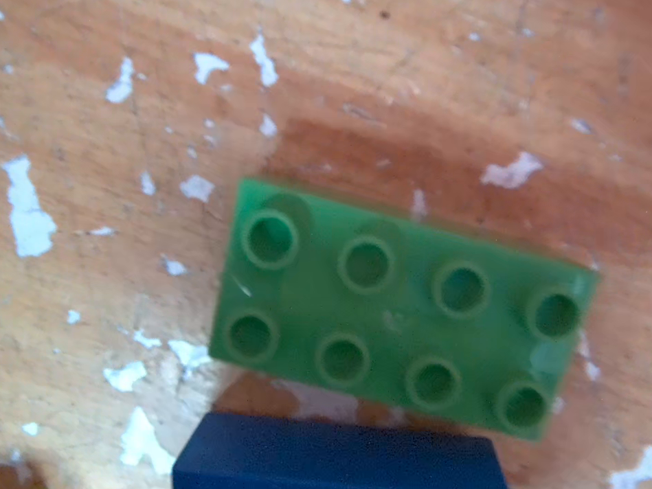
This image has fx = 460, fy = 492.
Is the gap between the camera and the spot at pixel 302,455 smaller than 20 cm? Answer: Yes.
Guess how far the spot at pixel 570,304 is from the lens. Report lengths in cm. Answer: It's about 8 cm away.
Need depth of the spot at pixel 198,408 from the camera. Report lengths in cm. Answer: Depth: 11 cm.
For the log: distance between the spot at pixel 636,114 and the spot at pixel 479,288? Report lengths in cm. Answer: My estimate is 5 cm.
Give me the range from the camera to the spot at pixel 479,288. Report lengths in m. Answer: Approximately 0.08 m.
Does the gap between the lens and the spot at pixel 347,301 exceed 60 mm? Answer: Yes.
